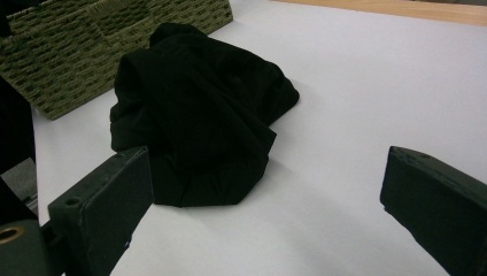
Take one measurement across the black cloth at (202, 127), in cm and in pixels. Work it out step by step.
Real size ≈ 13.7 cm
Edges: (115, 86), (268, 158)
Size in pixels = √((268 − 115)² + (158 − 86)²) = 169 px
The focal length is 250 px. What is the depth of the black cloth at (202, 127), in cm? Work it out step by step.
Depth = focal length × real size / size in pixels = 250 × 13.7 / 169 = 20.3 cm
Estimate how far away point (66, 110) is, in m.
0.39
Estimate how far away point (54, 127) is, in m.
0.38
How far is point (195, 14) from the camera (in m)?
0.44
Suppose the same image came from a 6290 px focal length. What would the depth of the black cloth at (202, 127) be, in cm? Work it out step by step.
Depth = focal length × real size / size in pixels = 6290 × 13.7 / 169 = 509.9 cm
